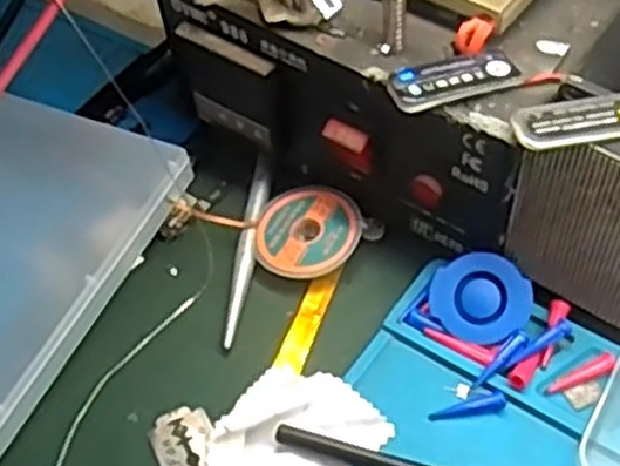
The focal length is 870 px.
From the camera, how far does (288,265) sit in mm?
355

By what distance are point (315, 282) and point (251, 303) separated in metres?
0.027

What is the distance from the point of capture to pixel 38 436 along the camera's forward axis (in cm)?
32.5

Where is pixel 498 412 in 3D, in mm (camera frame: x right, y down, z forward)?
(69, 66, 314)

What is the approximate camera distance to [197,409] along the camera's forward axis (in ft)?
1.076

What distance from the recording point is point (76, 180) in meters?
0.362

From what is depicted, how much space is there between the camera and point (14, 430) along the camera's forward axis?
1.045ft

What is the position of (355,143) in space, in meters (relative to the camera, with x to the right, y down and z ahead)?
(0.018, -0.033, 0.328)

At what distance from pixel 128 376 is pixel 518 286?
15.3cm

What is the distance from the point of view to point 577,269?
0.317 meters

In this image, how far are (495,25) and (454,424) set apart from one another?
14.3cm

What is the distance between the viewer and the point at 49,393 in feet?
1.091

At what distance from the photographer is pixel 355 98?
0.321m

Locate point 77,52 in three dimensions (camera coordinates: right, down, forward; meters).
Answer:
(-0.119, -0.093, 0.459)

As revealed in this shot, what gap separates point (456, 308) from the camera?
0.329 metres

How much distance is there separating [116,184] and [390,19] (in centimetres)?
13.2

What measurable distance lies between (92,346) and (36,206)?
6.2cm
